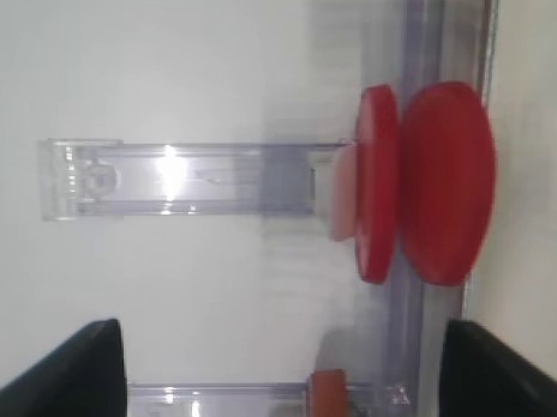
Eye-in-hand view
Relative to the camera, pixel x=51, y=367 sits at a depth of 9.6 centimeters.
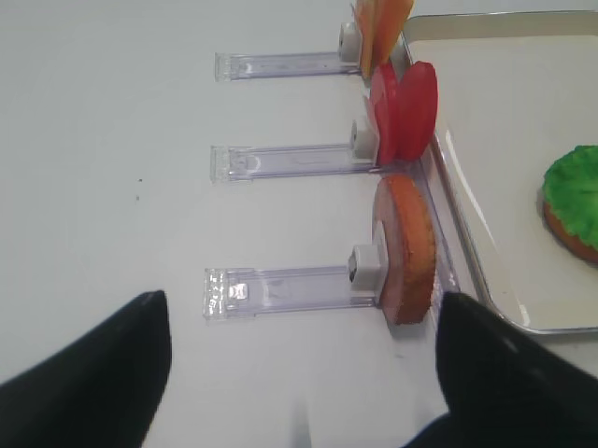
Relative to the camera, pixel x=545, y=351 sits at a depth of 8.7 centimeters.
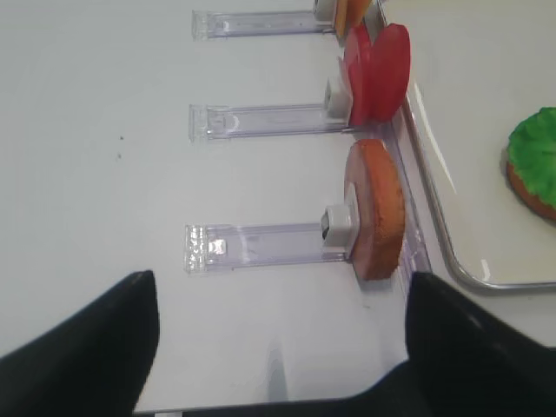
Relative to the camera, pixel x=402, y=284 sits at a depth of 32.3 centimeters.
